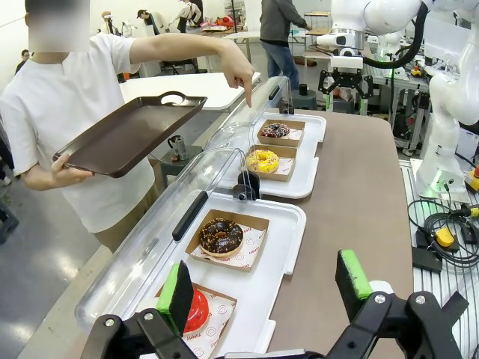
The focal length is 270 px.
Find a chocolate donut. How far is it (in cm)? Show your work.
Location: (221, 235)
Edges: (199, 237), (242, 237)
Span in the image = 242 - 199 = 43 px
Actual span: about 9.0 cm
Depth = focal length * actual span / span in the image = 270 * 9.0 / 43 = 56.5 cm
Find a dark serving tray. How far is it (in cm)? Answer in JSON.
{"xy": [115, 131], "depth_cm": 62.5}
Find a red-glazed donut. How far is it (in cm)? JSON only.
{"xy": [198, 314], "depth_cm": 41.8}
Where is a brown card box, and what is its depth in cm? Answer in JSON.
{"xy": [258, 224], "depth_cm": 58.8}
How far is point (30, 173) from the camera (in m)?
0.508
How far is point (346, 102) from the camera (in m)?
2.498
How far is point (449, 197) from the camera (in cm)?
73.9
